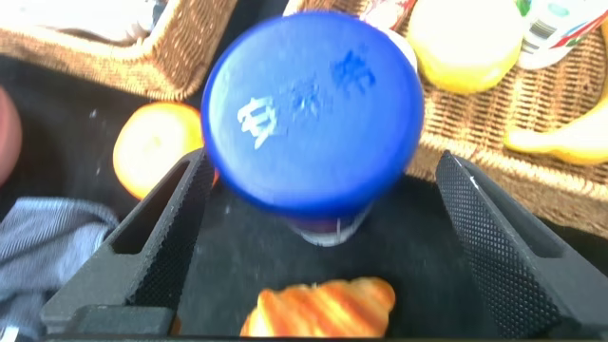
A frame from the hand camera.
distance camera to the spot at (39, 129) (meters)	0.275
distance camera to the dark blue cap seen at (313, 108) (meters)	0.088
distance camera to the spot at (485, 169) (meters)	0.173
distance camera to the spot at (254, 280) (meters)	0.226
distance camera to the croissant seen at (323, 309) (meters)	0.188
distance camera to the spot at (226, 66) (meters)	0.095
